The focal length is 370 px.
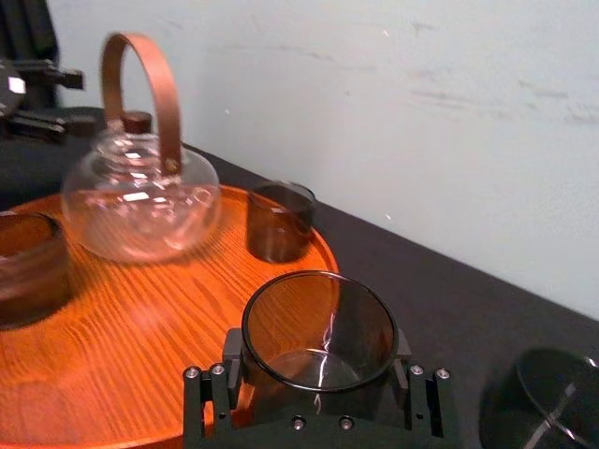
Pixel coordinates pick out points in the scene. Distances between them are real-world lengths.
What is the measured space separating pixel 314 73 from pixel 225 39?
17.1 cm

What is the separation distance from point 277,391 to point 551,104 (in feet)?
1.13

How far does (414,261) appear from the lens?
405mm

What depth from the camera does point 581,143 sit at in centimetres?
32.2

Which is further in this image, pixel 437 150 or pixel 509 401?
pixel 437 150

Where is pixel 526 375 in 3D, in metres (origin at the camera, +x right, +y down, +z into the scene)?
(0.136, 0.088, 0.220)

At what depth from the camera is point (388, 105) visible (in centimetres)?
42.0

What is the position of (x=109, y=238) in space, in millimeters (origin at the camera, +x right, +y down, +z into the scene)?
(-164, 7, 315)

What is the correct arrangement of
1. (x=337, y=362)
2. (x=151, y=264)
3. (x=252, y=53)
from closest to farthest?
(x=337, y=362) → (x=151, y=264) → (x=252, y=53)

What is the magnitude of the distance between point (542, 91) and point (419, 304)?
222mm

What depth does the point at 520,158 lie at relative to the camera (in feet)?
1.17

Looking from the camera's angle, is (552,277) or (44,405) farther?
(552,277)

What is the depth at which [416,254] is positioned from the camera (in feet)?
1.37

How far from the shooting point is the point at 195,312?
295mm

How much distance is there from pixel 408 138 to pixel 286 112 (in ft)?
0.60

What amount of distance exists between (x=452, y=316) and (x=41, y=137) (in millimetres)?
398

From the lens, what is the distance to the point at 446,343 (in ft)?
0.98

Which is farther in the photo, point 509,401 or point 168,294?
point 168,294

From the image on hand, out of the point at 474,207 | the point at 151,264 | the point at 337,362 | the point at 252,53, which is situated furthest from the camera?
the point at 252,53

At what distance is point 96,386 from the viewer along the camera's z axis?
0.23m

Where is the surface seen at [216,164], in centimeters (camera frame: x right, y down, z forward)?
(-13.8, -10.8, 60.2)

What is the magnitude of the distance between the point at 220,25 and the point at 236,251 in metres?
0.37

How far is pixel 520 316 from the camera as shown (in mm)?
340
